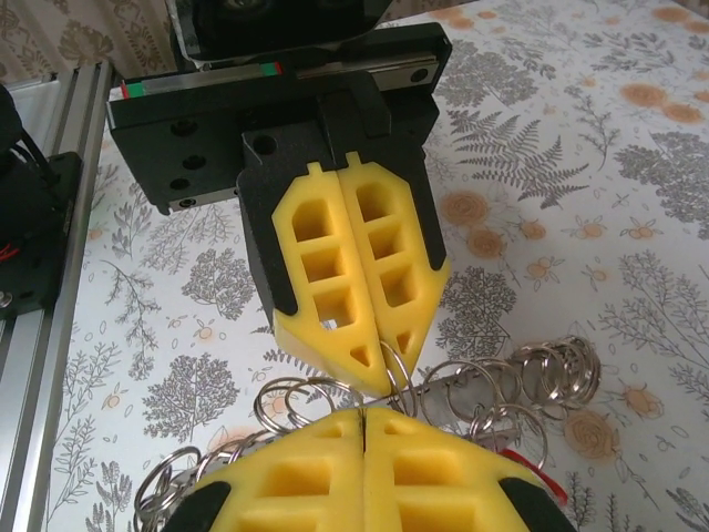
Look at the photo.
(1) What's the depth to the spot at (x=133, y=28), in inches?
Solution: 22.7 inches
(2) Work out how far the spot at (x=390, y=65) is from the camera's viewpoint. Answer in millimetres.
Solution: 135 millimetres
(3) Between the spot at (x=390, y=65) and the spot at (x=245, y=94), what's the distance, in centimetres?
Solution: 4.9 centimetres
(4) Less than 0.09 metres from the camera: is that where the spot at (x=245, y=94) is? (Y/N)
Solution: N
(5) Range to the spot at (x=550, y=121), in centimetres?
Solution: 41.5 centimetres
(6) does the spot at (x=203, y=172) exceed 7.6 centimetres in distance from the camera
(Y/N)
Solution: Y
